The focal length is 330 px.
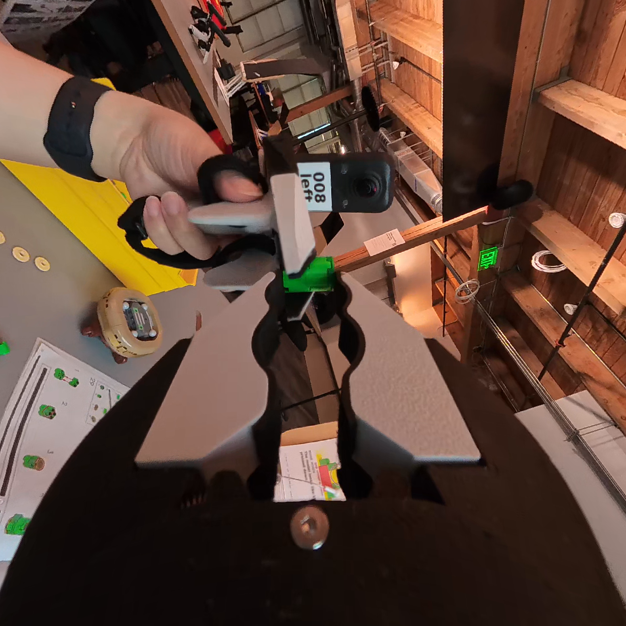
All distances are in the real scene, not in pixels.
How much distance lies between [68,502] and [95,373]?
1.389ft

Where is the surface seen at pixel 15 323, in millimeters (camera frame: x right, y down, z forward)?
(-307, 9, 337)

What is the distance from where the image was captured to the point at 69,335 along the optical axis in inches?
15.51

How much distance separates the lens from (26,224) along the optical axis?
15.26 inches

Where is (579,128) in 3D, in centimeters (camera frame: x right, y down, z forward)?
(233.0, -162.7, 277.3)

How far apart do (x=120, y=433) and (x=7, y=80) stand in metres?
0.257

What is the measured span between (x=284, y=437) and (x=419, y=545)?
51.6cm

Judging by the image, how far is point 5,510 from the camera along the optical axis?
26.6 centimetres

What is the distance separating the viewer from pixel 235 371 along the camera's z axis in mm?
84

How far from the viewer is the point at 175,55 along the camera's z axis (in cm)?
129.7

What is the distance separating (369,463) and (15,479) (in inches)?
13.98

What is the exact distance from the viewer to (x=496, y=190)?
335.0 centimetres

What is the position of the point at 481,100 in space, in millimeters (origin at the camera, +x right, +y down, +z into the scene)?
(1433, -1827, 2696)

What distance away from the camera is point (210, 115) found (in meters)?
1.474

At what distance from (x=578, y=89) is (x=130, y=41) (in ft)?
10.628

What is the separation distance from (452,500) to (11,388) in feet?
1.323

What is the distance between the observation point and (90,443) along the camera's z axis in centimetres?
6.8

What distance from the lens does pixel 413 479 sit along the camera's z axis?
0.214 feet
